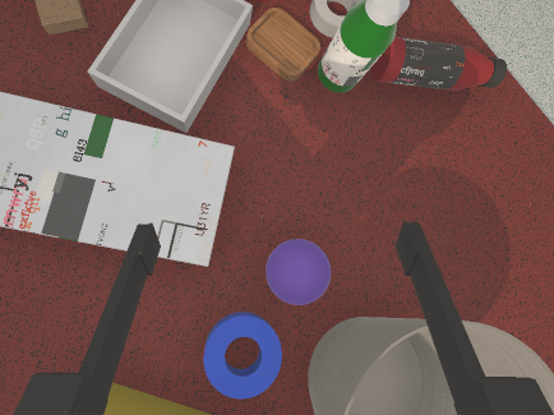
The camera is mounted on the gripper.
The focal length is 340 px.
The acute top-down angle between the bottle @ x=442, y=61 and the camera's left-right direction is 2°.
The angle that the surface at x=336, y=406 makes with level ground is 81°.
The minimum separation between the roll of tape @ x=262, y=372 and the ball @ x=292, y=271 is 2.4 cm.
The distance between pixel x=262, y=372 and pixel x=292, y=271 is 9.5 cm.
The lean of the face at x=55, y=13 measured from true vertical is 90°.
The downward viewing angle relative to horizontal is 77°.
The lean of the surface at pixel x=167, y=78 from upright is 90°.
